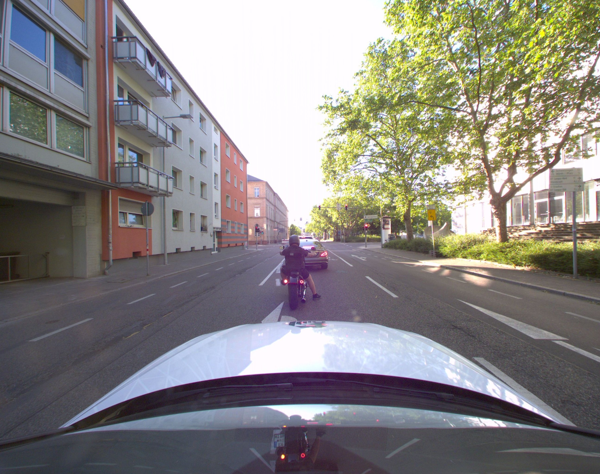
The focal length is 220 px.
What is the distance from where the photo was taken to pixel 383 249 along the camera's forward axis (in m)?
24.1

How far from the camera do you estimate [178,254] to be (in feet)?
49.3

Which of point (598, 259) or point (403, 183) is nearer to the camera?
point (598, 259)

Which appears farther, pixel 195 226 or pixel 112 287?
pixel 195 226

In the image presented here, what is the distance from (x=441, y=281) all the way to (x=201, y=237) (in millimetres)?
16612

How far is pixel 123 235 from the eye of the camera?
34.0 feet

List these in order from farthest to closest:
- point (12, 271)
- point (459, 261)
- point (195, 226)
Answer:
point (195, 226), point (459, 261), point (12, 271)

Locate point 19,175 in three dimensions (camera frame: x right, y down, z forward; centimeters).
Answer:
(-864, -181, 681)

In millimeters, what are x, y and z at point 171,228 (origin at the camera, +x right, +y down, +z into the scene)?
(-8323, -434, 14098)

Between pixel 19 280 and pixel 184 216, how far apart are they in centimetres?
827

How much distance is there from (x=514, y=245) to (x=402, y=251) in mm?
9965

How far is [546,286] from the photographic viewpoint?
254 inches

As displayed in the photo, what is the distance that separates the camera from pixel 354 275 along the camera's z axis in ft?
29.2

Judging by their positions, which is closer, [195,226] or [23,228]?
[23,228]

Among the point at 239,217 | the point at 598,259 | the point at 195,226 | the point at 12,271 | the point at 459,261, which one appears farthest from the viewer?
the point at 239,217

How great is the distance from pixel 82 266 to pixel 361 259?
46.0ft

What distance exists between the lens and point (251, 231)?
48712 millimetres

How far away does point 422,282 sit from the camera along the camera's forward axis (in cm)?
743

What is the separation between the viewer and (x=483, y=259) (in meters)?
11.3

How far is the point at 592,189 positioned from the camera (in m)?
17.8

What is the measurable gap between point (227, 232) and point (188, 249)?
854cm

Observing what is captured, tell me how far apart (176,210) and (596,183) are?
3086 cm

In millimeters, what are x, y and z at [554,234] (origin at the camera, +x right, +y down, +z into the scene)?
(16157, -103, 14464)
